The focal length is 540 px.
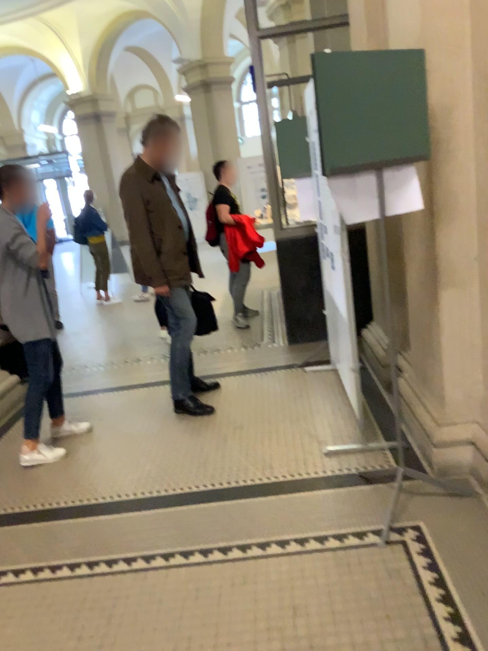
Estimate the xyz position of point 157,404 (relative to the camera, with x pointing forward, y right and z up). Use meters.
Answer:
(3.91, -0.63, -0.59)

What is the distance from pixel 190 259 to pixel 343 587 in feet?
7.99

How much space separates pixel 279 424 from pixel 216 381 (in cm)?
101

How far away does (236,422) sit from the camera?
3.40 metres

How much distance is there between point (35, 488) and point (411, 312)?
2.23 meters

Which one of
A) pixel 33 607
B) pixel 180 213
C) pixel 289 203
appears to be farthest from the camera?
pixel 289 203

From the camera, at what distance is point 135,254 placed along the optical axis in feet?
11.4

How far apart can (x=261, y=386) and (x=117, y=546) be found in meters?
1.84

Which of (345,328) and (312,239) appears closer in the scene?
(345,328)

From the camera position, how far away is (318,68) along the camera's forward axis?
186 centimetres

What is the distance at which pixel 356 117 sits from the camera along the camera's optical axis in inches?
75.6

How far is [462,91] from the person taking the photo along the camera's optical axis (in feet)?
6.98

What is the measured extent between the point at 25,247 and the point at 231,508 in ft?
5.91

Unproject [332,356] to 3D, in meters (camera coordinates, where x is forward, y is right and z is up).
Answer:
(3.33, 0.54, -0.20)

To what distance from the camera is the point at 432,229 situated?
7.67 feet

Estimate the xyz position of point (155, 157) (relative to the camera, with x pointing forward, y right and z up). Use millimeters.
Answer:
(3436, -574, 1059)

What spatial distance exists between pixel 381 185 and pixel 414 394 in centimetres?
129

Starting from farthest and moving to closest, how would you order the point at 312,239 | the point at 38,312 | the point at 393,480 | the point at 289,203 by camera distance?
the point at 312,239 → the point at 289,203 → the point at 38,312 → the point at 393,480

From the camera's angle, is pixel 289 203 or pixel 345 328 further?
pixel 289 203

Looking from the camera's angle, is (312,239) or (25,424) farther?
(312,239)

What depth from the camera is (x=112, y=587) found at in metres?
2.08

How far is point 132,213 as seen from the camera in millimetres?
3432

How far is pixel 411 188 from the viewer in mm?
2109
